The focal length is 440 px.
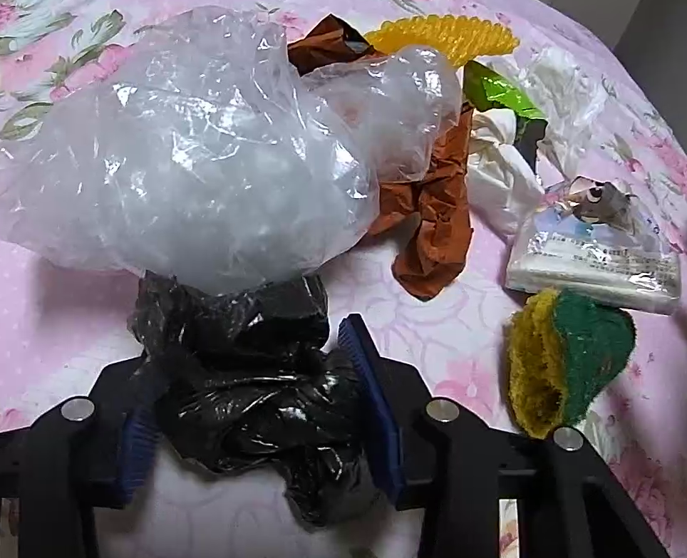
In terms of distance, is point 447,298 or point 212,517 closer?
point 212,517

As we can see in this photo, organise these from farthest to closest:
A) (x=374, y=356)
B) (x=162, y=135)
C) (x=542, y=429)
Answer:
(x=542, y=429) → (x=374, y=356) → (x=162, y=135)

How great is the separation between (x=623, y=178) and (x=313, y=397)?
26.2 centimetres

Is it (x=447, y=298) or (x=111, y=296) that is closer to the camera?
(x=111, y=296)

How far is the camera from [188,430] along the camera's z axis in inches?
3.57

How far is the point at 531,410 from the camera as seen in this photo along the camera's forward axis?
0.134m

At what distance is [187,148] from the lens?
8.2 cm

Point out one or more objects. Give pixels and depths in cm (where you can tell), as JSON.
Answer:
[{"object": "green-yellow sponge", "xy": [564, 360], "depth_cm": 11.9}, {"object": "tissue pack", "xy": [592, 254], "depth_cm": 14.5}, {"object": "green wrapper", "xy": [499, 93], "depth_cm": 18.3}, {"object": "big clear plastic bag", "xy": [186, 154]}, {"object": "crumpled black plastic bag", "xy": [257, 410], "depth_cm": 9.5}]

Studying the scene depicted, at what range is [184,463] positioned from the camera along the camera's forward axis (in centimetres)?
10.2

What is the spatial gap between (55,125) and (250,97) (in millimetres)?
44

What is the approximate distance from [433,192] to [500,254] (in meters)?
0.054

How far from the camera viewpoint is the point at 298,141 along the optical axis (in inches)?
3.69

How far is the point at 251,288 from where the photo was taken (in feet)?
0.331

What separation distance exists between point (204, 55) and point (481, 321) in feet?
0.416

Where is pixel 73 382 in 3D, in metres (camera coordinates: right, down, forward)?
(-0.073, 0.032, 0.104)

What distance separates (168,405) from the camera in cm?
9.1

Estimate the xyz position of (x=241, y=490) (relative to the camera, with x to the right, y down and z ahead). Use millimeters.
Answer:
(-24, 56, 104)

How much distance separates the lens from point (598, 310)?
0.445ft
